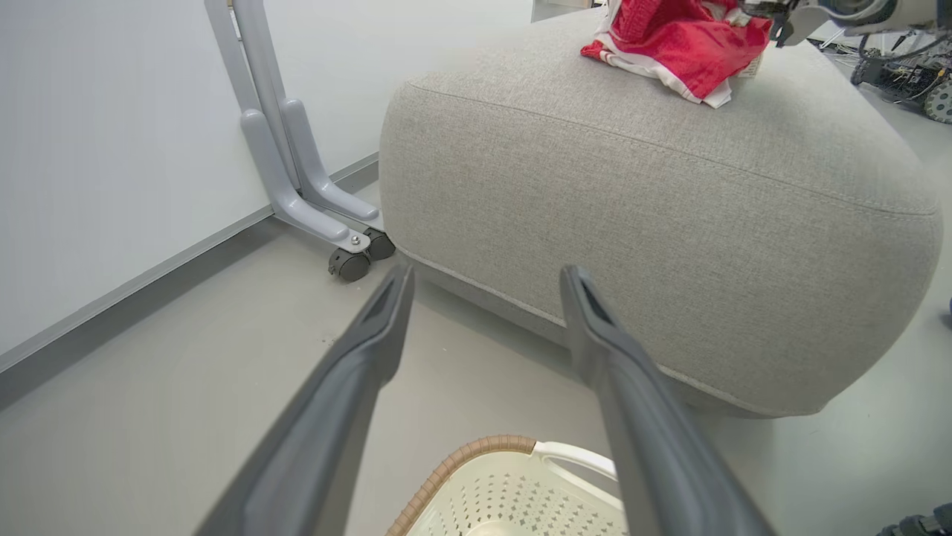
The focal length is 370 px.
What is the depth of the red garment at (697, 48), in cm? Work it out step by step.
Physical size ~ 12.6 cm
Edges: (611, 24), (748, 63)
Size in the image = sqrt((748 - 611)**2 + (63 - 24)**2) = 142 px
Depth = focal length * physical size / size in the image = 370 * 12.6 / 142 = 32.8 cm
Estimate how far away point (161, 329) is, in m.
0.510
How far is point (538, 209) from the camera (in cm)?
35.4
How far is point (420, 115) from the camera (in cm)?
39.0
